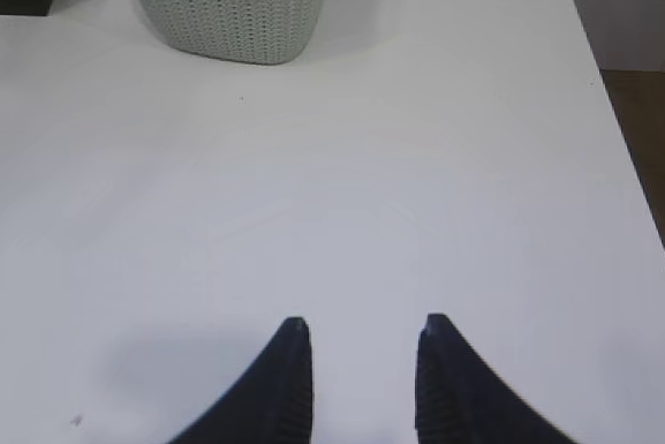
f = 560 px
The z-distance from the camera to the basket at <262, 21> is 42.9 cm.
To face the basket at <262, 21> head-on, the hand should translate 6.9 cm to the left and 2.7 cm up.
